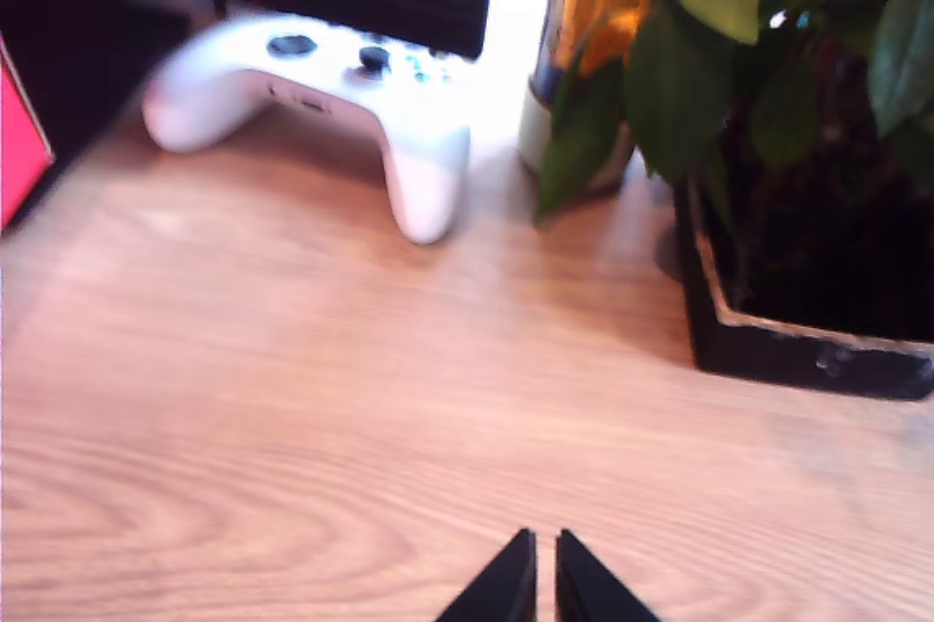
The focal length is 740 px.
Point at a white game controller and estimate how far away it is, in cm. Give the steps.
Location: (327, 97)
Endpoints: (177, 53), (470, 162)
Size in pixels = sqrt((470 - 177)^2 + (162 - 53)^2) = 313 px
Actual size ≈ 15.2 cm
Distance from the camera = focal length * actual size / size in pixels = 740 * 15.2 / 313 = 35.9 cm
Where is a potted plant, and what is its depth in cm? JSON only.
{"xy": [818, 245], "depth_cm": 38.2}
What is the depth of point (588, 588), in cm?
10.5
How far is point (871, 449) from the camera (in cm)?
33.7
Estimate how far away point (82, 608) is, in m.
0.241
